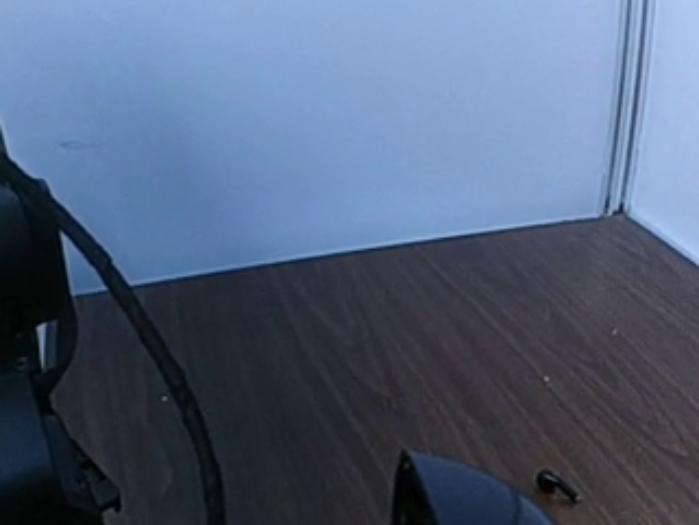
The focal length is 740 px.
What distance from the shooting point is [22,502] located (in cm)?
21.4

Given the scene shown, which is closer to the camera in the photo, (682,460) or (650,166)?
(682,460)

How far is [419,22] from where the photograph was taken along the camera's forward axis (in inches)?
30.80

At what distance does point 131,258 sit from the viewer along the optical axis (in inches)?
31.07

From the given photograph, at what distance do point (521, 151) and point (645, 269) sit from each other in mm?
215

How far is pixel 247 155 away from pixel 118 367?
0.280 metres

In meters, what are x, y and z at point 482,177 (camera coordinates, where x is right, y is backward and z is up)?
(0.162, -0.889, 0.104)

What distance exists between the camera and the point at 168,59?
2.336ft

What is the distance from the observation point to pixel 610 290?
73.4 cm

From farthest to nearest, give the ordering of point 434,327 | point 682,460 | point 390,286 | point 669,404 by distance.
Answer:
point 390,286
point 434,327
point 669,404
point 682,460

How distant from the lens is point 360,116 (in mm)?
806

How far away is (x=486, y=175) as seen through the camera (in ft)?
2.921

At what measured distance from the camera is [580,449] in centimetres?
52.1

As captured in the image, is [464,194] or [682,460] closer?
[682,460]

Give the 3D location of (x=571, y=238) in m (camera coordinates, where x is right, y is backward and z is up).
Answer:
(0.262, -0.849, 0.031)

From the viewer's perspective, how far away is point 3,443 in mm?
223

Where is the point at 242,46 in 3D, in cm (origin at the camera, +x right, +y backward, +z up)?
(-10.7, -73.2, 22.2)

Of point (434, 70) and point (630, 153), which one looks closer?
point (434, 70)

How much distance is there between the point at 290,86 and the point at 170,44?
0.134 m

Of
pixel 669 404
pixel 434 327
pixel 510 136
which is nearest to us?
pixel 669 404

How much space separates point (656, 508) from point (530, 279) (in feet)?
1.085

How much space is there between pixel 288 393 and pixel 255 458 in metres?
0.080

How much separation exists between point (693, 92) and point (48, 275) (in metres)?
0.769
